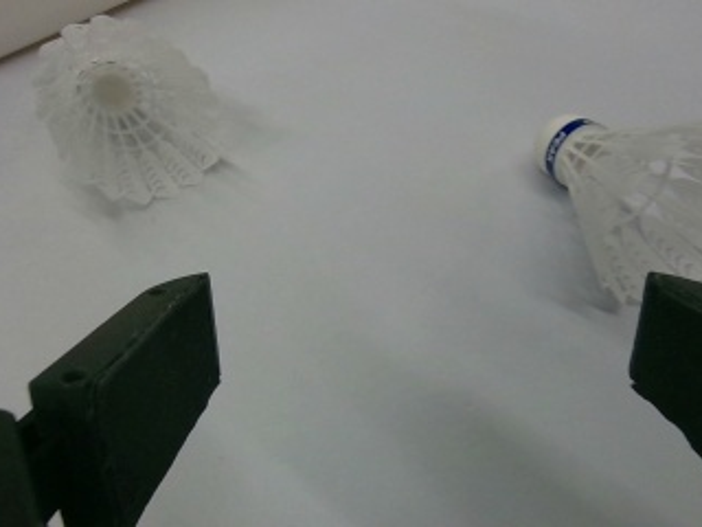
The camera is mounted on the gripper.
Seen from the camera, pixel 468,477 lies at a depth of 12.7 cm.
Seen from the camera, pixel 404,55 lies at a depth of 26.6 cm.
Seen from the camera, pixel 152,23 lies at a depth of 31.7 cm.
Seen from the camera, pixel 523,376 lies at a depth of 14.3 cm.
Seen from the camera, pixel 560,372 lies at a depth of 14.3 cm.
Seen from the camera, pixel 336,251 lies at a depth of 18.2 cm.
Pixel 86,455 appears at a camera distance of 6.3 cm.
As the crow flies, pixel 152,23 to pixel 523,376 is 31.6 cm.
